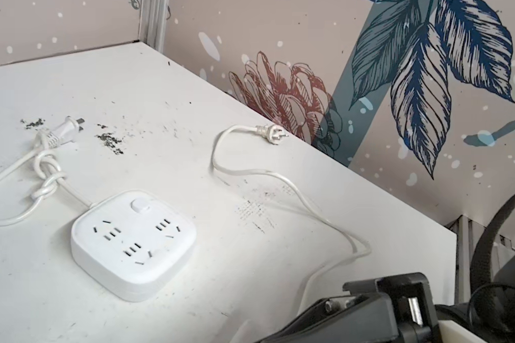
**Is the white square socket over 2 in wide?**
Yes.

**To place the white square socket at the horizontal centre of the image, should we move it left or right?**
right

